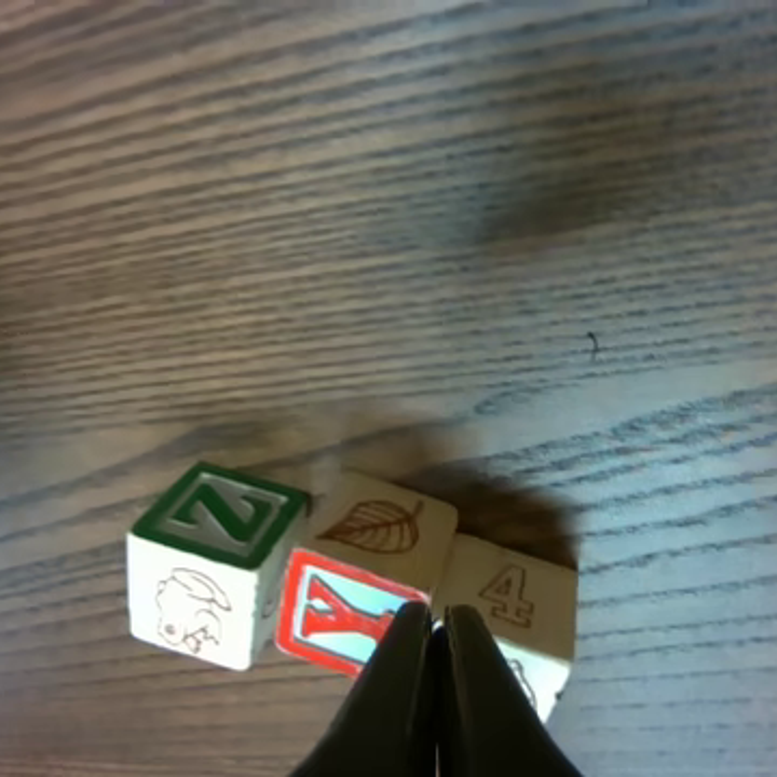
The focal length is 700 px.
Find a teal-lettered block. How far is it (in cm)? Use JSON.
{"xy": [212, 536], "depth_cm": 15.0}
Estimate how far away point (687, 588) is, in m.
0.159
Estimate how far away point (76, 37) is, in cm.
13.6
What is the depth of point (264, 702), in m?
0.207
